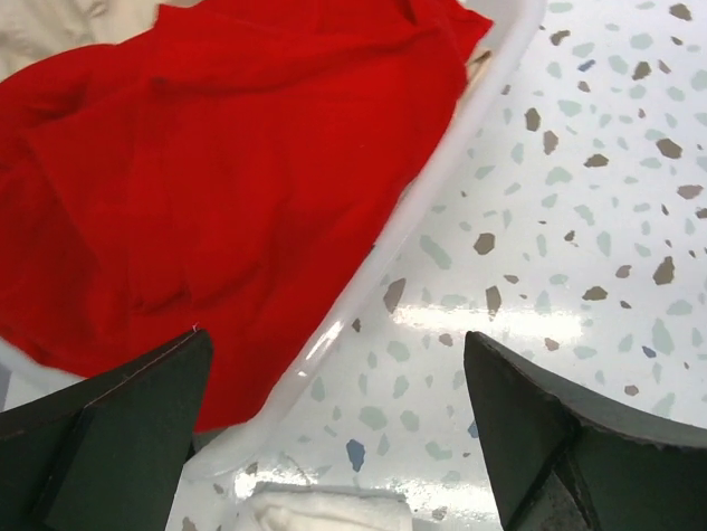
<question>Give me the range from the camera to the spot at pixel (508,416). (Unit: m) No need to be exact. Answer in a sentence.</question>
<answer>The camera is 0.10 meters from the spot at pixel (508,416).</answer>
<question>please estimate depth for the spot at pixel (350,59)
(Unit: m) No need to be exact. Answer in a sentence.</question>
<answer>That's 0.21 meters.</answer>
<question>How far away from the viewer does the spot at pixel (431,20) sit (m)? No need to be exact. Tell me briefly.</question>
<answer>0.22 meters.</answer>
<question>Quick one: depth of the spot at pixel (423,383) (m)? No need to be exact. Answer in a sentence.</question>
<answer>The depth is 0.31 meters.</answer>
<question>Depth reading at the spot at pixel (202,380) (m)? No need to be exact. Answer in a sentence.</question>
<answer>It's 0.14 meters away.</answer>
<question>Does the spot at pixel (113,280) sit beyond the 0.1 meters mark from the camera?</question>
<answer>Yes.</answer>
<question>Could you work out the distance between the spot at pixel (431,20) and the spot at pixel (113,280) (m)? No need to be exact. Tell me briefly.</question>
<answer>Straight line: 0.19 meters.</answer>
